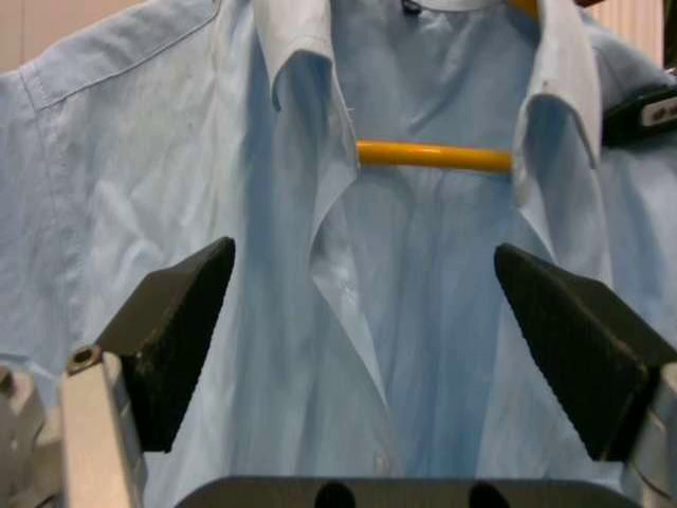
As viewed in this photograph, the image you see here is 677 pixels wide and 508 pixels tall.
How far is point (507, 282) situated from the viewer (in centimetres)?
11.9
